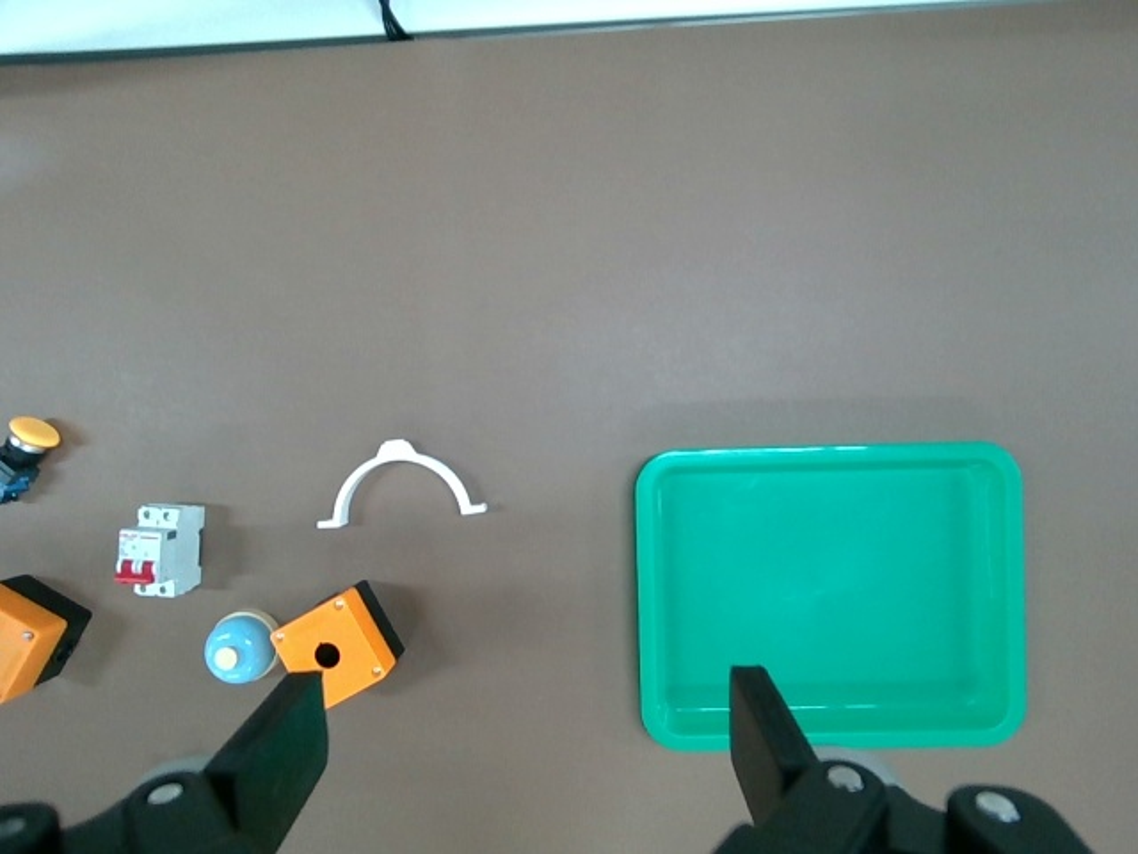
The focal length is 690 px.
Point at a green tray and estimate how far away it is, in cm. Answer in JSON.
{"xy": [856, 570], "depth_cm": 62.1}
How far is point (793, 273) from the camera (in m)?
0.620
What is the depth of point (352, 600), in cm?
58.4
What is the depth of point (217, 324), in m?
0.635
